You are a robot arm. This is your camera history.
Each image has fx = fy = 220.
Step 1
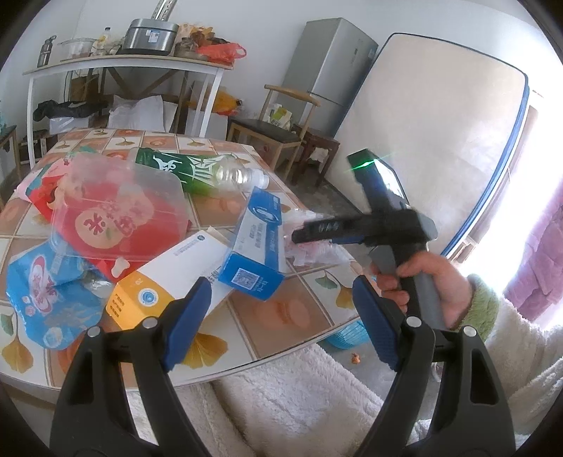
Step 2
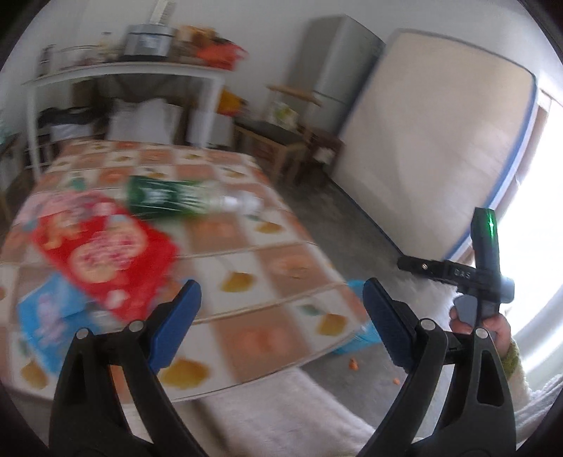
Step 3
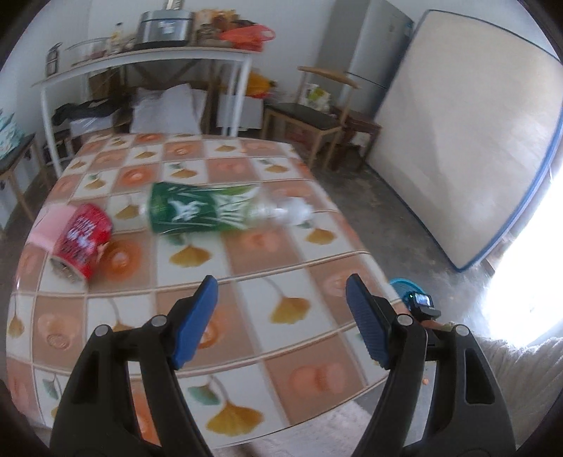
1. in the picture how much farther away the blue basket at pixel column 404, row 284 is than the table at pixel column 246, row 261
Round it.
Around 0.40 m, I think.
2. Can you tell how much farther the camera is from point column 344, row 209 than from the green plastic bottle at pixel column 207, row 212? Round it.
Depth difference is 1.03 m.
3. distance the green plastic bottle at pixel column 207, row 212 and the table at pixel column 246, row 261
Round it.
Looks like 0.08 m.
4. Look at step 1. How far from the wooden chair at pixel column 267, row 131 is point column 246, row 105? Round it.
Close to 1.22 m.
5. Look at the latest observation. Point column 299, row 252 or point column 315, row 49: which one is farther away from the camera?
That would be point column 315, row 49.
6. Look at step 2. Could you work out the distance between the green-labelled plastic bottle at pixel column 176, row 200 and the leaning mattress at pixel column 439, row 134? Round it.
I'd say 1.65 m.
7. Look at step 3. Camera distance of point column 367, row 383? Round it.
Roughly 0.18 m from the viewpoint.
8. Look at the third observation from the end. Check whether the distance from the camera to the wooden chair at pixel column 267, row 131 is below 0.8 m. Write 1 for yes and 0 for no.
0
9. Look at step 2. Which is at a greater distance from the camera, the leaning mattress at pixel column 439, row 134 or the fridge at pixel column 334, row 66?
The fridge, by depth.
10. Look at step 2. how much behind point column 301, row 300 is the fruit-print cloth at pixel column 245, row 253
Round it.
Looks like 0.04 m.
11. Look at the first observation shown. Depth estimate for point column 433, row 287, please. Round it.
The depth is 0.17 m.
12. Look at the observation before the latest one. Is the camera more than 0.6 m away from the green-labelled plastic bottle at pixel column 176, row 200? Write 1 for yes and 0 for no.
0
